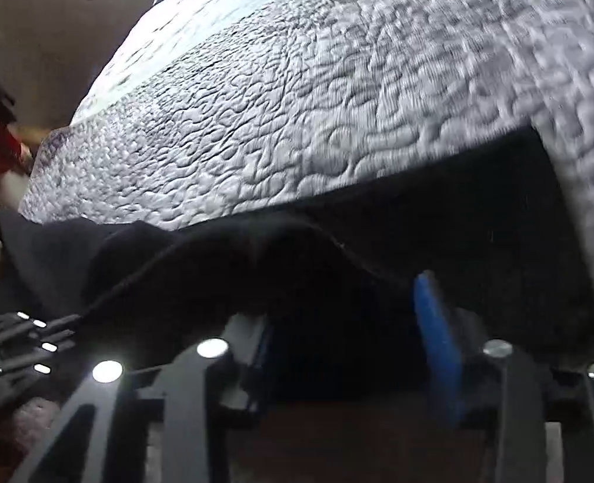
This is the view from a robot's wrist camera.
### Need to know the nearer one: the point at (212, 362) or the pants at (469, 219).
the point at (212, 362)

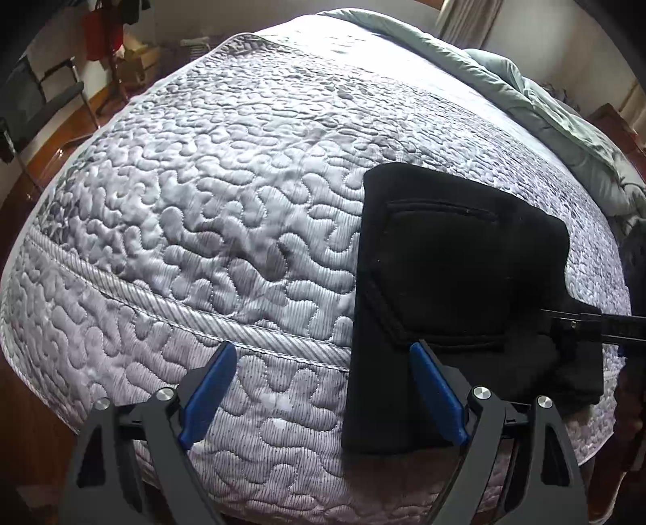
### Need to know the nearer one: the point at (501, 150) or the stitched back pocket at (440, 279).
the stitched back pocket at (440, 279)

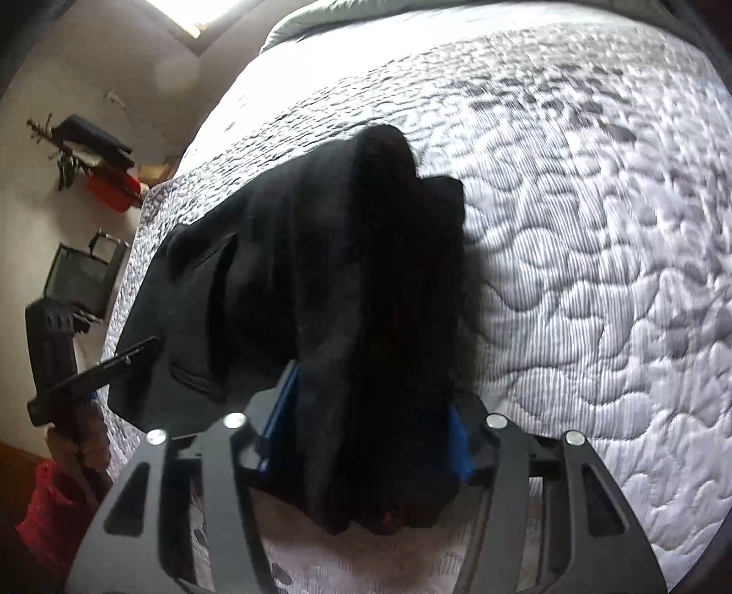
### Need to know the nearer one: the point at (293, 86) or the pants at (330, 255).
the pants at (330, 255)

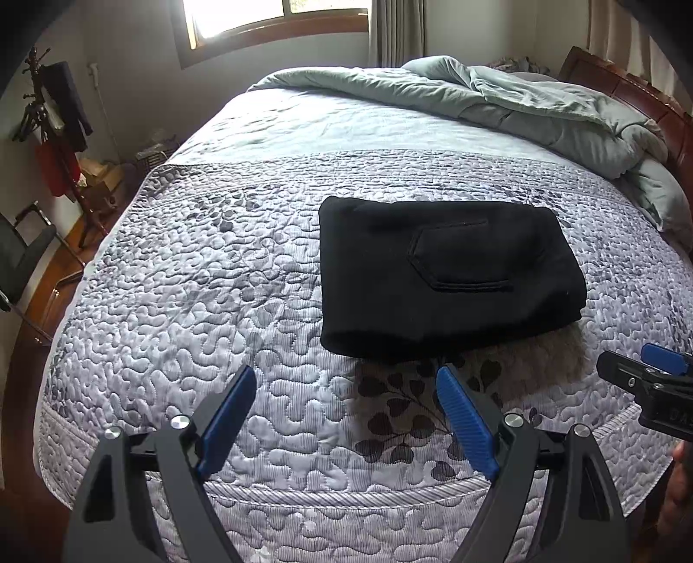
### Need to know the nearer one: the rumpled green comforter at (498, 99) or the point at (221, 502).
the point at (221, 502)

